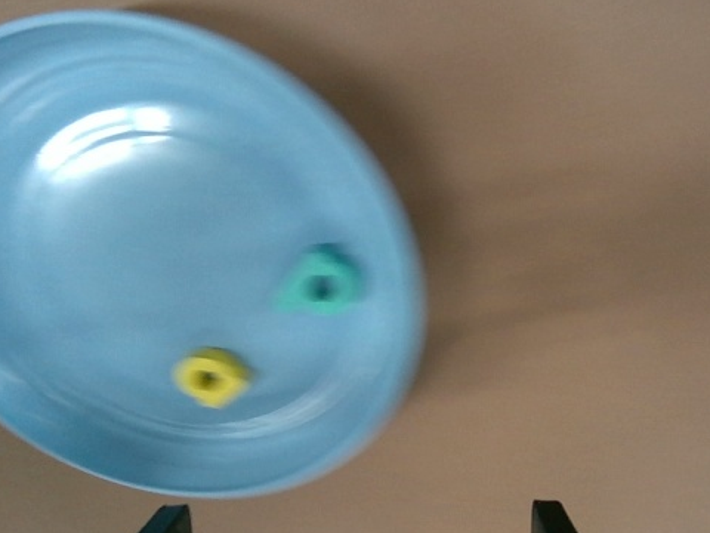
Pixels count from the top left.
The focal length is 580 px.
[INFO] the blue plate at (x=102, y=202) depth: 23.0 cm
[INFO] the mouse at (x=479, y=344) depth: Can't see any mouse
